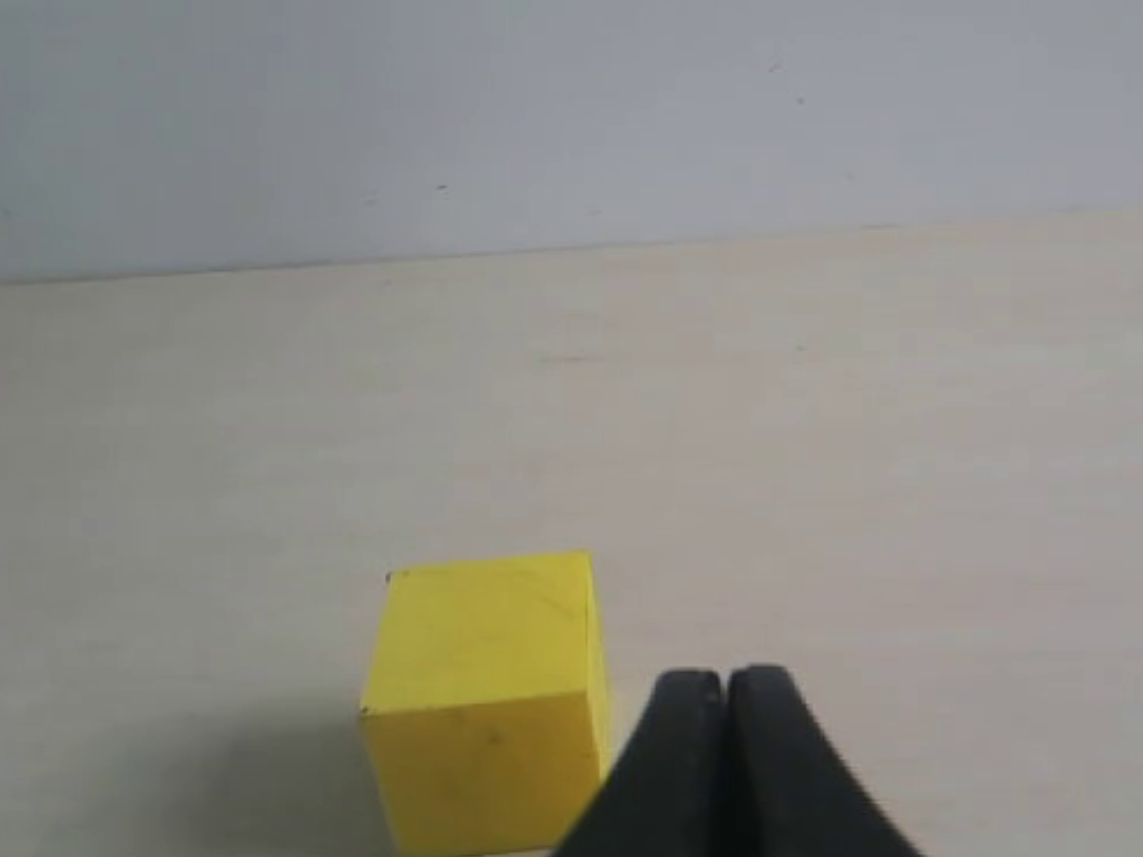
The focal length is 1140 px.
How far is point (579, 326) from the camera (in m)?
0.578
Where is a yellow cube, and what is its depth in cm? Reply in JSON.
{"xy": [486, 702], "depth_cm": 28.4}
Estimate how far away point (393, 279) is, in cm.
63.9
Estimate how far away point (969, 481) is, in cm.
44.5
